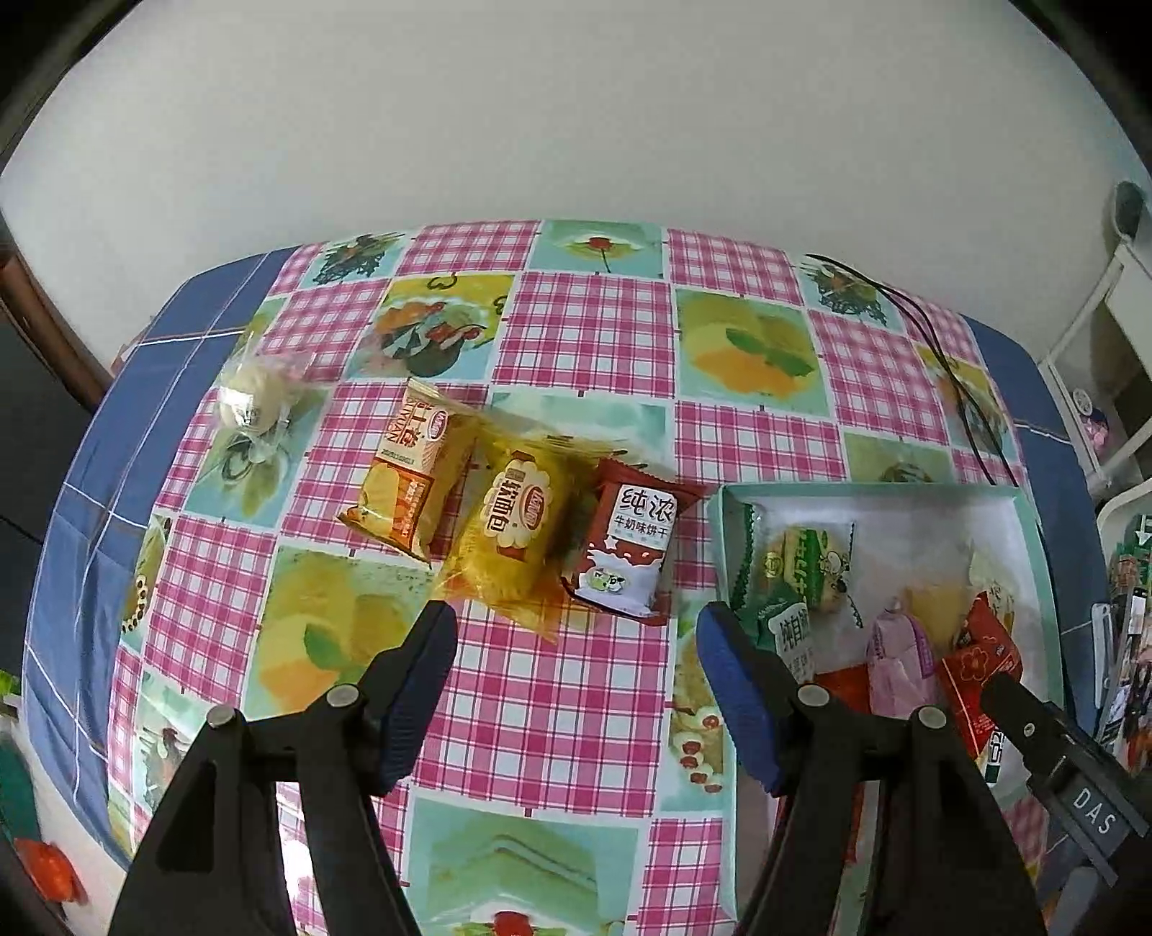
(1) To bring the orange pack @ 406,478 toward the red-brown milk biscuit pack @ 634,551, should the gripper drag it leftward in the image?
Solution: No
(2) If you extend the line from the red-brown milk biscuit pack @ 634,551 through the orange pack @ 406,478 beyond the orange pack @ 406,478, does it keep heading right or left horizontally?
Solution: Left
